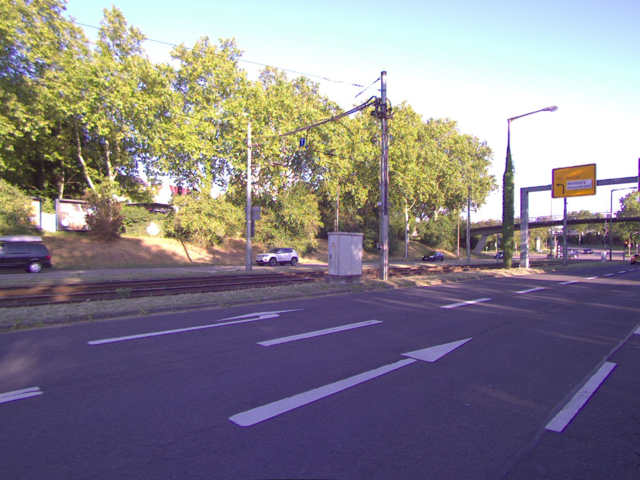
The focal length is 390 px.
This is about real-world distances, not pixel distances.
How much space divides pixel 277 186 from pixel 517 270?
29.3 metres

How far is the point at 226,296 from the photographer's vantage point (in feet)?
32.0

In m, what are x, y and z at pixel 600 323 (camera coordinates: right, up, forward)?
(5.81, -1.66, 8.49)

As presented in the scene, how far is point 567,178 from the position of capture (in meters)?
27.6

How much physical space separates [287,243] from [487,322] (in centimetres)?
3819

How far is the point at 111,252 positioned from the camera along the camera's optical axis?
31452mm

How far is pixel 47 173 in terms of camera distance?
38.8 metres

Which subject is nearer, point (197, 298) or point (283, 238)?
point (197, 298)

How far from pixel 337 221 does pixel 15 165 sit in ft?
120

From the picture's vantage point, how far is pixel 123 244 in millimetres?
33366

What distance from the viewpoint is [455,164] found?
65779 mm

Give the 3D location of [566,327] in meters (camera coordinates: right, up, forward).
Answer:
(4.78, -1.63, 7.91)

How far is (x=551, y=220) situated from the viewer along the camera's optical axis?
7190cm

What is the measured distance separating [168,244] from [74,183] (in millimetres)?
15768

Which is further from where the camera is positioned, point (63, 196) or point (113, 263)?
point (63, 196)

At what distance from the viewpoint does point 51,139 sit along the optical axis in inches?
1229

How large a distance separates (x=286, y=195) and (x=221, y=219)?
11423 mm

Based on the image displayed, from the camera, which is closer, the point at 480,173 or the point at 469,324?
the point at 469,324

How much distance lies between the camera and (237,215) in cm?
4601

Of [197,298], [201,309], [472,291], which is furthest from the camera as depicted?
[472,291]

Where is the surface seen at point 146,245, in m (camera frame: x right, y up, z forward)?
(-15.77, -0.45, 35.00)

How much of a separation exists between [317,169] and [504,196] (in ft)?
93.7

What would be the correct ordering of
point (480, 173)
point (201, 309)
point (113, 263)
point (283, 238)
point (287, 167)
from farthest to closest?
point (480, 173)
point (287, 167)
point (283, 238)
point (113, 263)
point (201, 309)
